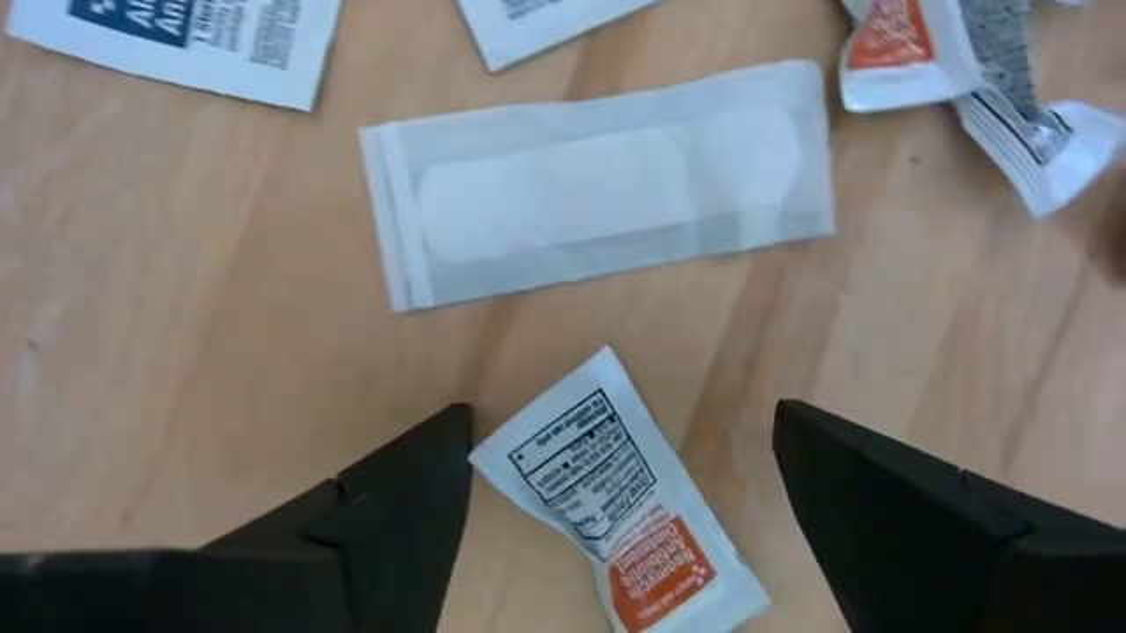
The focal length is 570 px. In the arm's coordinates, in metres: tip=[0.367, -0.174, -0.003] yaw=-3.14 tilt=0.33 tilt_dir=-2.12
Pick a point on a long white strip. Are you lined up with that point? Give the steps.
Long white strip: at (599, 185)
Spot straight below the gripper: (618, 419)
Gap right in the picture ~ -0.004 m
Gap up in the picture ~ 0.045 m
Picture right, in the arm's axes = (cos(yaw), sin(yaw)) = (cos(-3.14), sin(-3.14)) = (-1.000, -0.002)
Picture up, in the arm's axes = (-sin(yaw), cos(yaw)) = (0.002, -1.000)
Move = gap right * picture right + gap up * picture up = -0.004 * (-1.000, -0.002) + 0.045 * (0.002, -1.000) = (0.004, -0.045) m
Target = tip + move = (0.367, -0.174) + (0.004, -0.045) = (0.371, -0.219) m
Distance to move = sqrt(0.004**2 + (-0.045)**2) = 0.045 m
Lined up (within 0.02 m)? 0.045 >= 0.02, so no
